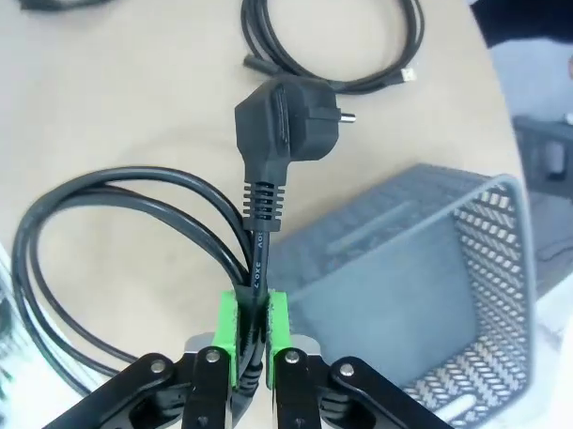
**Question:** So is the spot at pixel (57, 84) further from the camera than 5.2 in, would you say?
a. Yes
b. No
**Answer:** a

**Question:** distance camera the spot at pixel (183, 252)
a. 3.5 in
b. 1.8 in
c. 6.8 in
d. 13.0 in
**Answer:** d

**Question:** Tell me whether the spot at pixel (226, 63) is closer to the camera than the spot at pixel (432, 344).
a. Yes
b. No
**Answer:** a

**Question:** How far do you reckon the spot at pixel (183, 252) is from the spot at pixel (188, 160)?
a. 5.5 in
b. 3.6 in
**Answer:** b

